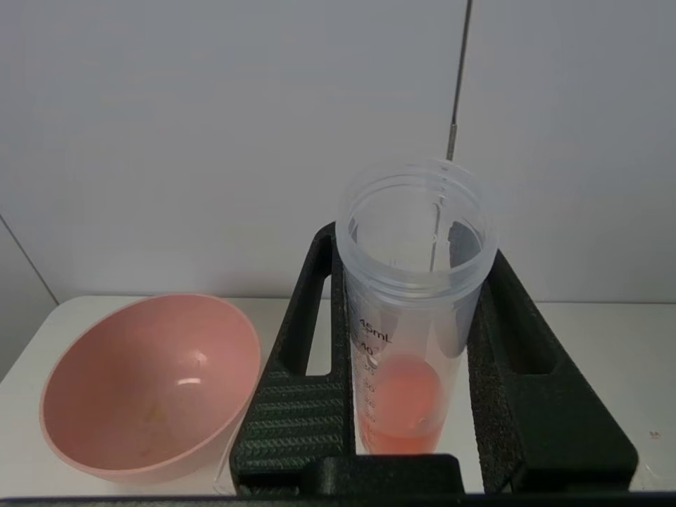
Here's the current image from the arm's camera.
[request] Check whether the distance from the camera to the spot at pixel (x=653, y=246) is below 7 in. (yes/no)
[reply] no
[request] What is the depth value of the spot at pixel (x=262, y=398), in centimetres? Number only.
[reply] 7.5
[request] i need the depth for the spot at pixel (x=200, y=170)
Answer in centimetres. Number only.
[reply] 38.4
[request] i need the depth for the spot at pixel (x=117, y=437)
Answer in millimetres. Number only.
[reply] 359
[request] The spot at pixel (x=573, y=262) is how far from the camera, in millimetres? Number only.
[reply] 418
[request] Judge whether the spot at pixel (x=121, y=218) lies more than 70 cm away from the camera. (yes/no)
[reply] no
